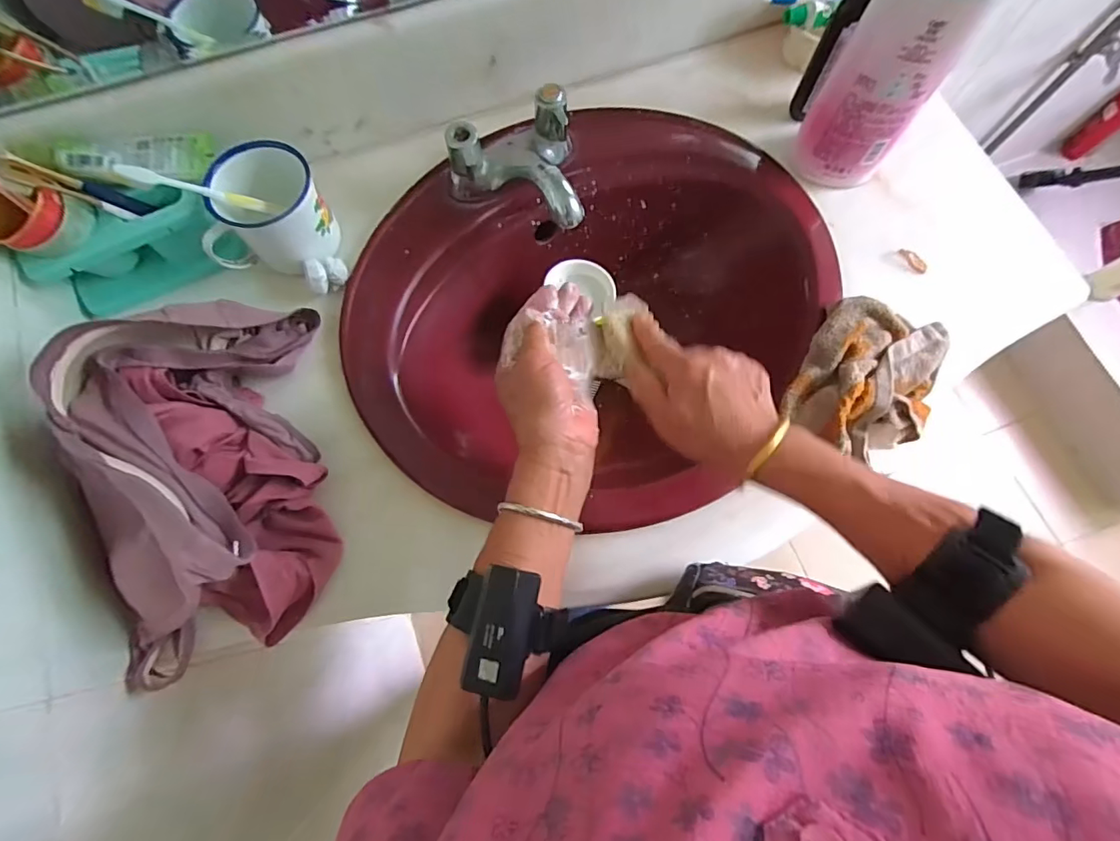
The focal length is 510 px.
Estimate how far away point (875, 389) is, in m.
0.46
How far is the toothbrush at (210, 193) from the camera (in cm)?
47.1
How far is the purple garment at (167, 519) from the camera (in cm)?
41.3
